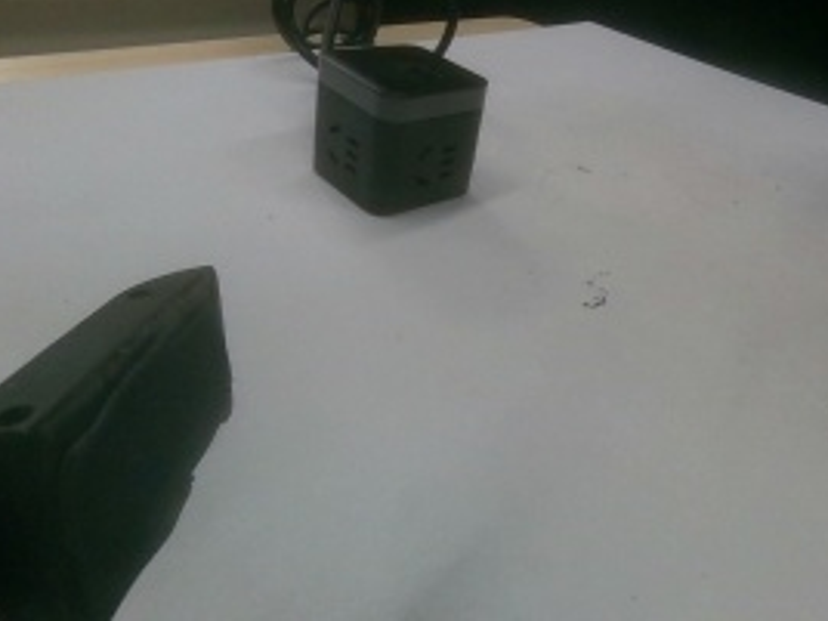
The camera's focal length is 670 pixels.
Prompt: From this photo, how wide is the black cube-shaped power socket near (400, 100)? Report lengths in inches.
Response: 2.9 inches

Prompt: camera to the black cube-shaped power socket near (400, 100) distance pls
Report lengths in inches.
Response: 10.7 inches

